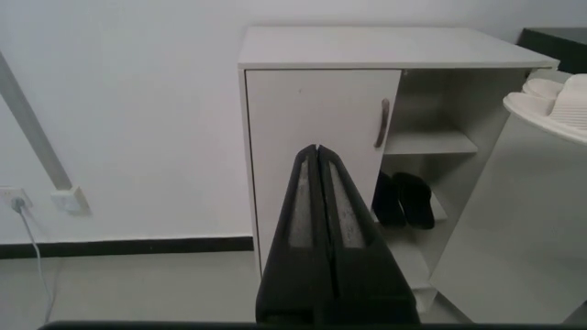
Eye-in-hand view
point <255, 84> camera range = 50cm
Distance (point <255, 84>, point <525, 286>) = 75cm
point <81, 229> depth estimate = 107cm
